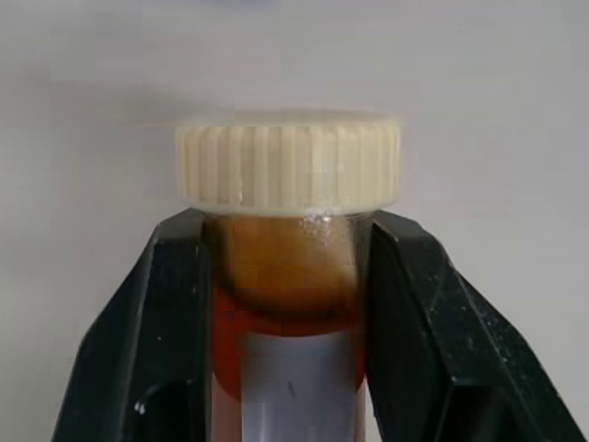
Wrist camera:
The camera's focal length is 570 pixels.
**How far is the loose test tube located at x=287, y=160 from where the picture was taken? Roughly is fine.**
3 in

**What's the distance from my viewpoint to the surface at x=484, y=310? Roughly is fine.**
3 in

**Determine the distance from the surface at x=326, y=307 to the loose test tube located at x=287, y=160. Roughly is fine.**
1 in

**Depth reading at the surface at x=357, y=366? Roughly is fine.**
3 in

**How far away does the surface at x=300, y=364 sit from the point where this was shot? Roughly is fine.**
3 in

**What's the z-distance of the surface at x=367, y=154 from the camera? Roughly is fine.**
3 in

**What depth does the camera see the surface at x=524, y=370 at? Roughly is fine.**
3 in

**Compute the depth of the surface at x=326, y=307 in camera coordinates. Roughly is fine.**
3 in

